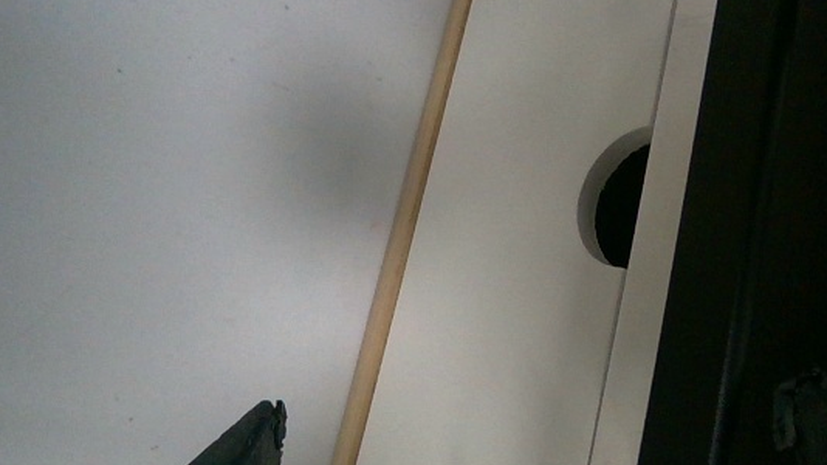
If the camera were level and pointing due south, would the handle near column 753, row 276 be toward the east or west? Format: JSON -> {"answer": "west"}
If the small notch near column 621, row 205 swapped spots with whatever lies at the centre of the frame, would the centre item head left or right? Format: JSON -> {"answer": "right"}
In photo terms, if a rope tied to the handle near column 753, row 276 is pulled rightwards, does the handle near column 753, row 276 move toward the centre or away from the centre? Format: JSON -> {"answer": "away from the centre"}
